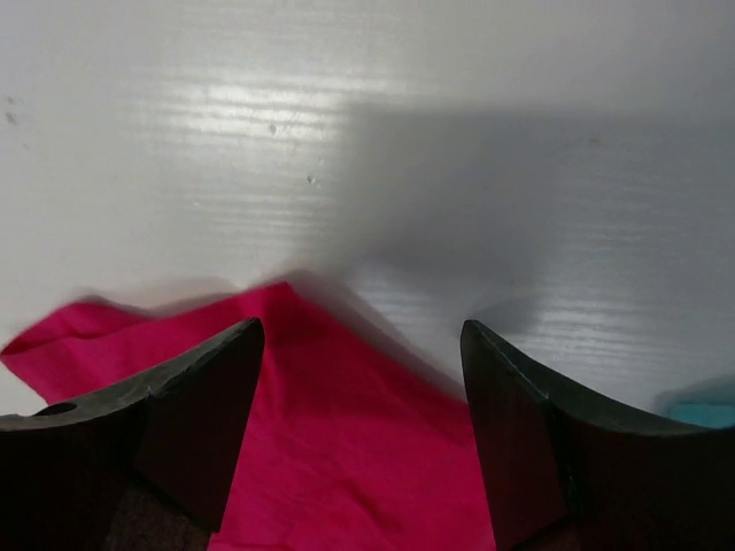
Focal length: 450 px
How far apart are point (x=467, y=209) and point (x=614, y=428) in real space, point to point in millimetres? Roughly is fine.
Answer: 81mm
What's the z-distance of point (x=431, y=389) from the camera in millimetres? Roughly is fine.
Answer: 163mm
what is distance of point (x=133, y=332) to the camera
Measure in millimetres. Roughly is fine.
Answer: 172mm
